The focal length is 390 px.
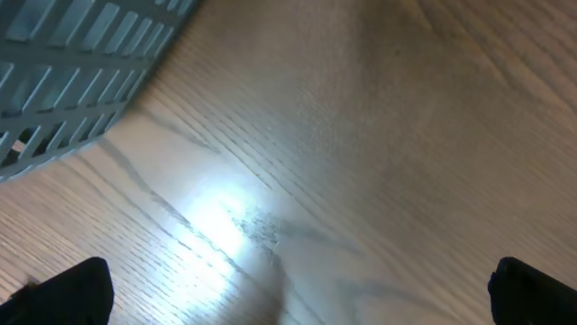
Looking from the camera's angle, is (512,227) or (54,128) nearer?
(54,128)

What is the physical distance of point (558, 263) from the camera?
32.3cm

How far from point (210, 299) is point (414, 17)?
29.5 centimetres

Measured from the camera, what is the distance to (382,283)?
1.113ft

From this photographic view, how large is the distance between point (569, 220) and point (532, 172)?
5.1cm

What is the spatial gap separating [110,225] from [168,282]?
0.072 m

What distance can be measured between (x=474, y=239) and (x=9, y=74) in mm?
332

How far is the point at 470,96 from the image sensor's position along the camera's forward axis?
309mm

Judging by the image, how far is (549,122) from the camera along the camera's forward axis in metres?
0.306

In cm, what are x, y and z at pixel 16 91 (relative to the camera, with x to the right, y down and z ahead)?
(-11.0, -2.9, 15.9)

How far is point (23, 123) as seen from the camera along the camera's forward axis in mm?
181

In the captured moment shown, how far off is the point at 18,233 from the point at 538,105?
46.2 cm

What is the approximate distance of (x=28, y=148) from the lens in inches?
7.83

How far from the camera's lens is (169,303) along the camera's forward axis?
359 millimetres

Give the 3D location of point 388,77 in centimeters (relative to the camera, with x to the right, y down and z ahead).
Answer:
(8.0, -6.8, 31.2)

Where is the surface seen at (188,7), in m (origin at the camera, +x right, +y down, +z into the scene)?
(-0.071, -0.111, 0.277)

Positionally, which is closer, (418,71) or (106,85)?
(106,85)

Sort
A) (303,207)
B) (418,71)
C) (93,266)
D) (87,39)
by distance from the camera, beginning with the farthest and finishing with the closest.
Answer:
(303,207) → (418,71) → (87,39) → (93,266)

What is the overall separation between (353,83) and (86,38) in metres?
0.199

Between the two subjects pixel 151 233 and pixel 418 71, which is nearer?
pixel 418 71

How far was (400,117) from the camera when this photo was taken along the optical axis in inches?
12.44

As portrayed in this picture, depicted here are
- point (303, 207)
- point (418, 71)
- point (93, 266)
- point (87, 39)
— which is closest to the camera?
point (93, 266)

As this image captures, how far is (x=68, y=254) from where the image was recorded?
14.19 inches
